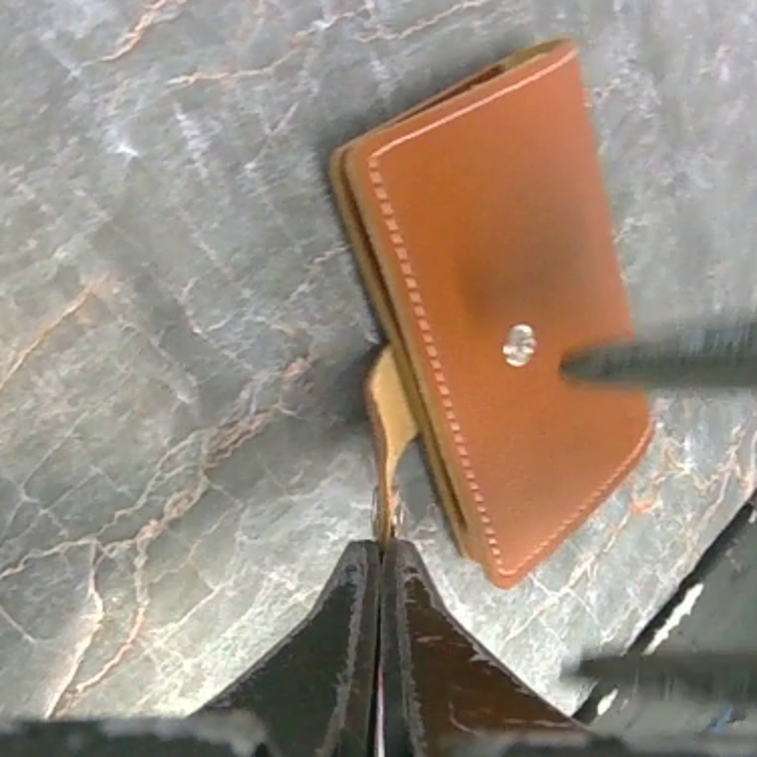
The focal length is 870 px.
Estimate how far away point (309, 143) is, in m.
0.17
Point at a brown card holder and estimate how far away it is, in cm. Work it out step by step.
Location: (470, 184)
Endpoints: (462, 84), (527, 573)
Size in pixels = sqrt((527 - 462)^2 + (573 - 84)^2) = 493 px
True size: about 10.9 cm
Distance = focal length * true size / size in pixels = 870 * 10.9 / 493 = 19.2 cm
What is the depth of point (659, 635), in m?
0.29
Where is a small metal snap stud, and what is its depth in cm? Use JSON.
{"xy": [518, 345], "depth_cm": 19.2}
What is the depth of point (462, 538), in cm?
20.2
